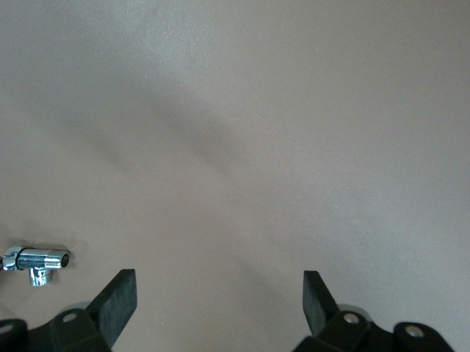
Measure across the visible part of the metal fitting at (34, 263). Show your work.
Real size ≈ 4.0 cm
Endpoints: (33, 285), (36, 249)
Size in the image = √((36 − 33)² + (285 − 249)²) = 36 px
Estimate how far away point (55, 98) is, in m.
0.278
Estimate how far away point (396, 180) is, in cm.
28.0
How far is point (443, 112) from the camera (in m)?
0.267
